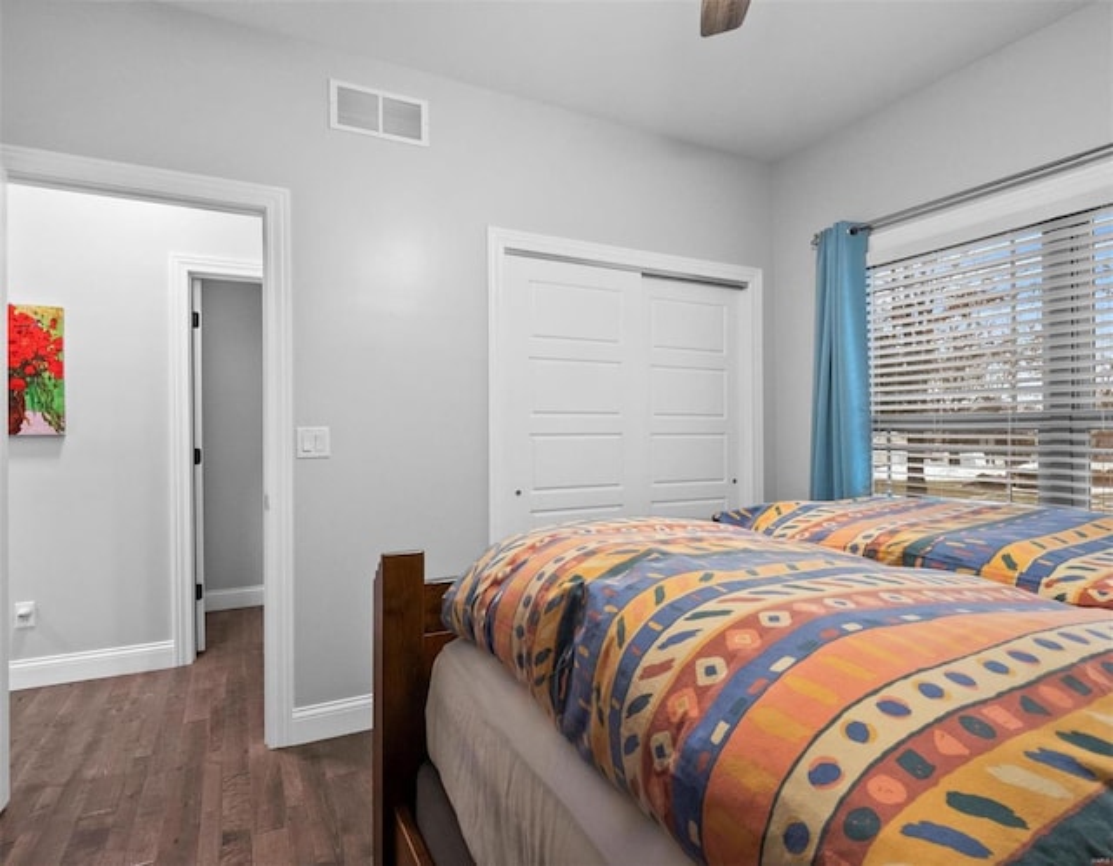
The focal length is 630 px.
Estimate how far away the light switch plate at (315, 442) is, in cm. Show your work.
Endpoints: (296, 442), (331, 442)
Physical size ≈ 13.9 cm
Apparent size = 331 − 296 = 35 px
Distance from the camera = focal length × physical size / apparent size = 630 × 13.9 / 35 = 250.2 cm
